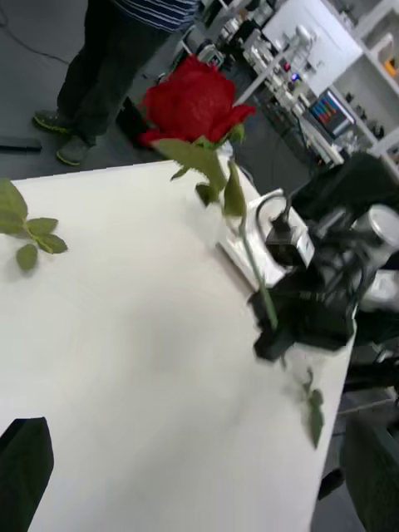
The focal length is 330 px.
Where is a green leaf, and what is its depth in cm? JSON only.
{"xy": [27, 258], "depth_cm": 43.7}
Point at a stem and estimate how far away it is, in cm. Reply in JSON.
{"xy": [268, 302], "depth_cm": 37.1}
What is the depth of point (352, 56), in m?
2.48
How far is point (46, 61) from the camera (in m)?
2.06
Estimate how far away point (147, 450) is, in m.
0.42
